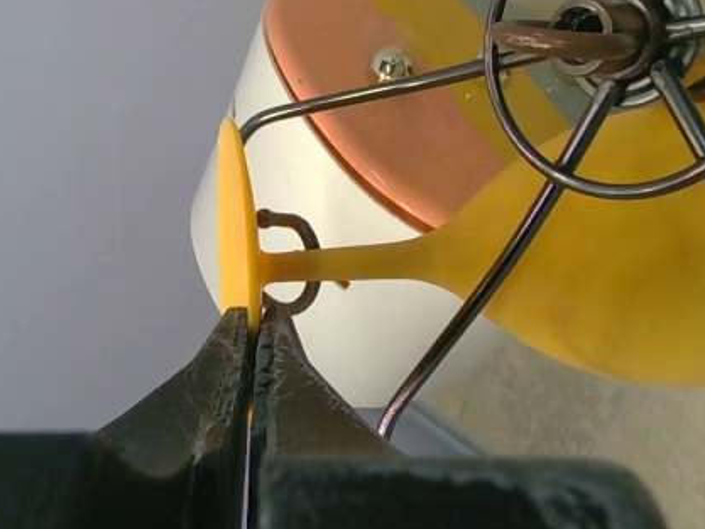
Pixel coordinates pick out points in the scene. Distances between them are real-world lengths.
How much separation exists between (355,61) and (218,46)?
0.285 metres

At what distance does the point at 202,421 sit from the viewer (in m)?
0.085

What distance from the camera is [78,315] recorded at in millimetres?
564

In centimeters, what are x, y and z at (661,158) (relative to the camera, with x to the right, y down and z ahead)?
(6.9, -2.4, 15.1)

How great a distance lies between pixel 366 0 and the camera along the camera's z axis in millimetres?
350

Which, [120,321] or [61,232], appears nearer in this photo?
[61,232]

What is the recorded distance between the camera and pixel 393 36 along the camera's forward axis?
338mm

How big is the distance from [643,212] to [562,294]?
2.6 cm

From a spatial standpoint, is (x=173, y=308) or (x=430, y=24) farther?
(x=173, y=308)

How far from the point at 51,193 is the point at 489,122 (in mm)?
362

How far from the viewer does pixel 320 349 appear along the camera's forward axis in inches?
14.69

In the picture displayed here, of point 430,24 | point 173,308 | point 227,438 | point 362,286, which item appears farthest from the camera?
point 173,308

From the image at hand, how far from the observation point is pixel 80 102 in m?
0.501

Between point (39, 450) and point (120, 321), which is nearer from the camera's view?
point (39, 450)

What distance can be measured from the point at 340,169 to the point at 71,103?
0.312 metres

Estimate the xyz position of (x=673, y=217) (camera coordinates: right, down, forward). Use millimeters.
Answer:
(71, -11, 151)

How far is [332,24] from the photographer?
0.326m

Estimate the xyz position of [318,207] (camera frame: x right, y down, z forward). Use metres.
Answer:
(-0.016, -0.027, 0.308)

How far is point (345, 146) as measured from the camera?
28.4cm

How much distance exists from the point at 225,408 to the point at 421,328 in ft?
0.850

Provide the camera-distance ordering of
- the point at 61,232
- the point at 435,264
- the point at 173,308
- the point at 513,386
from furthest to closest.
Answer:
the point at 173,308 > the point at 513,386 > the point at 61,232 > the point at 435,264

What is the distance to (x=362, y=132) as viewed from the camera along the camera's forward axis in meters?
0.289
